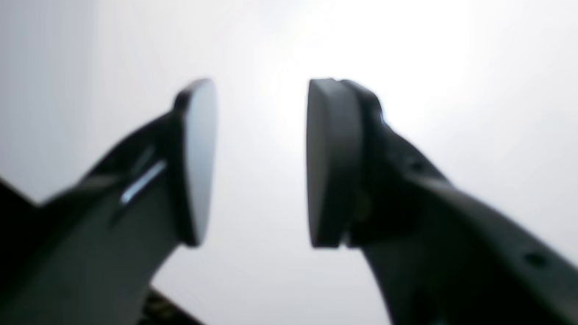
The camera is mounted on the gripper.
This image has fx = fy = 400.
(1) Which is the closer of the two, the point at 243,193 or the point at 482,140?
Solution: point at 243,193
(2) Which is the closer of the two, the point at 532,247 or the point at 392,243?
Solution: point at 532,247
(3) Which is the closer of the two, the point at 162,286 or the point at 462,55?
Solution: point at 162,286
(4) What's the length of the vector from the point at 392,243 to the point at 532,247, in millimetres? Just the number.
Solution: 30
